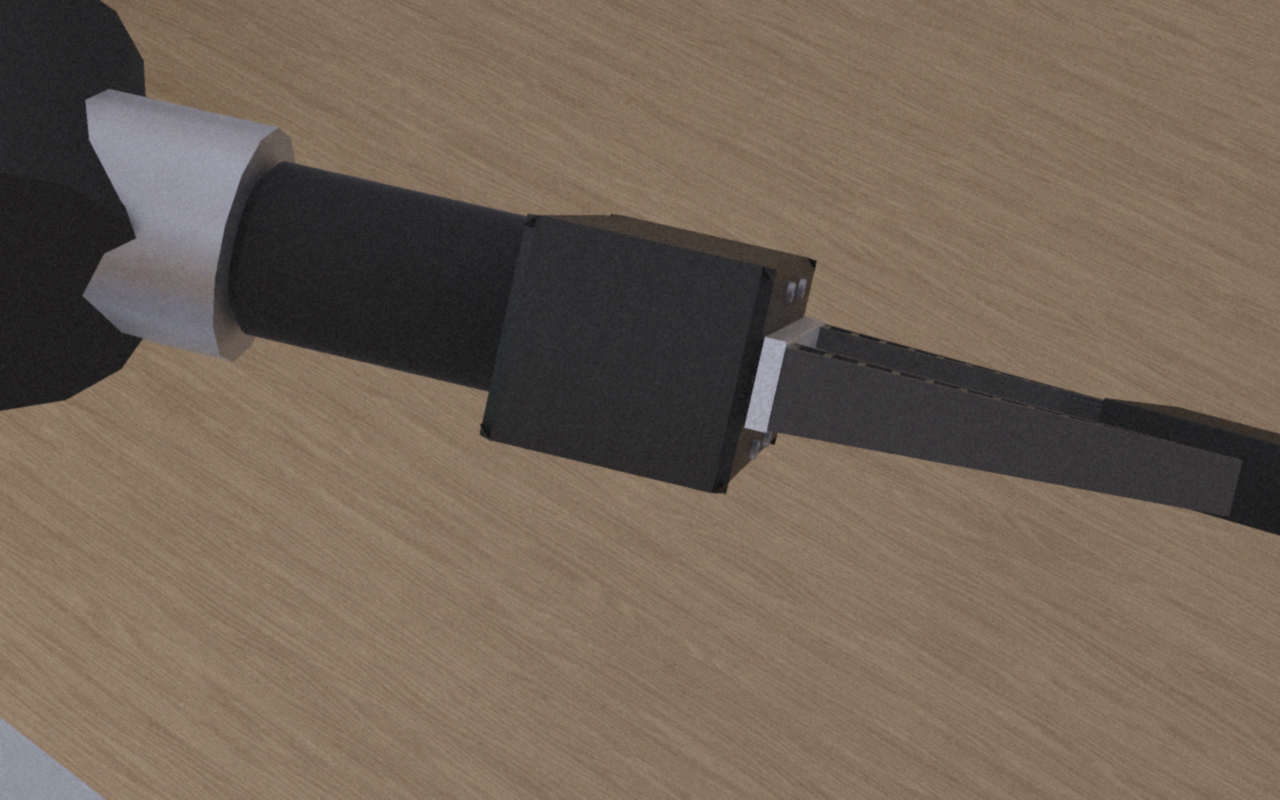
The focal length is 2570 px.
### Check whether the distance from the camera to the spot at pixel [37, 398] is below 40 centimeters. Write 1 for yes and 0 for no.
0

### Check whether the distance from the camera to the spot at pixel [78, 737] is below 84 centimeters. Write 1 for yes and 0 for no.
0

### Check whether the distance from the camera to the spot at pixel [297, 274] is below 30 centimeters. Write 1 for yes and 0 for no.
0

